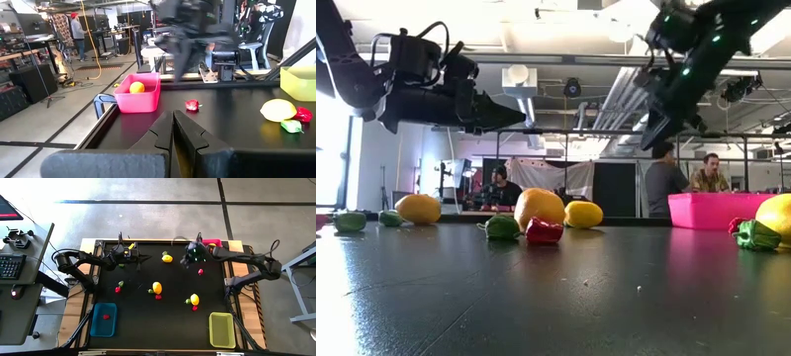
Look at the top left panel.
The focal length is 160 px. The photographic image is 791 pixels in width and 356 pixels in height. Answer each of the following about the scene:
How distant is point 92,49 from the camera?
17.173 feet

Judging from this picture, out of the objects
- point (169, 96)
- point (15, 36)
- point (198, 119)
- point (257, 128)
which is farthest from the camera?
point (15, 36)

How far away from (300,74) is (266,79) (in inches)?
3.66

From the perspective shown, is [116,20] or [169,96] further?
[116,20]

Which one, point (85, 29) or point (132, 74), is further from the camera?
point (85, 29)

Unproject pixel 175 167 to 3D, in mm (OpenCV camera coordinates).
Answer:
(30, 140, 292)

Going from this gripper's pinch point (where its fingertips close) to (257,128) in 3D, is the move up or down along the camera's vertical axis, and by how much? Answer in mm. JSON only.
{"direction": "down", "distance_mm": 68}

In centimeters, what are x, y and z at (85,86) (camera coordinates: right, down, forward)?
(-154.9, -9.5, 334.0)

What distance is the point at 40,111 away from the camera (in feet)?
8.163

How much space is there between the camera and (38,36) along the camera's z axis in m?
3.311

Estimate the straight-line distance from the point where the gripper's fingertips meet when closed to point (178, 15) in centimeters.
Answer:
20.9

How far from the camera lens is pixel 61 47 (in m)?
3.811

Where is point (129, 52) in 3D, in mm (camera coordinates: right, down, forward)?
(-1033, -1318, 5605)

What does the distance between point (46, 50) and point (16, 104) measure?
165.9cm

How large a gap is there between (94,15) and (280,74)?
201.33 inches

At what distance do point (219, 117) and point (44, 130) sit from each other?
2252 mm

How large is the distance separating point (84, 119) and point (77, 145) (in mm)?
1967

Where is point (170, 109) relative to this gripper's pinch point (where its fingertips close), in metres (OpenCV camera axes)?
(0.024, 0.038, 0.370)

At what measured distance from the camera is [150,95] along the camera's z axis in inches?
17.80

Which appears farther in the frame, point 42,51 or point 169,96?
point 42,51

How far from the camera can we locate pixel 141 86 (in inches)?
22.42

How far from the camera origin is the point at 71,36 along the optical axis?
170.47 inches

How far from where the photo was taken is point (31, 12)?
3.245 metres

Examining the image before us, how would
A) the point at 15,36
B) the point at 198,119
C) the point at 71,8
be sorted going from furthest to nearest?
the point at 71,8
the point at 15,36
the point at 198,119

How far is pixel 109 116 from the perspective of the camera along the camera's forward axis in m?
0.452

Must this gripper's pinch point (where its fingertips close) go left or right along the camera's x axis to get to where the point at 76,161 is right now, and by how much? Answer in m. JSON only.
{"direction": "left", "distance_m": 0.028}

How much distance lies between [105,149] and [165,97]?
10.78 inches
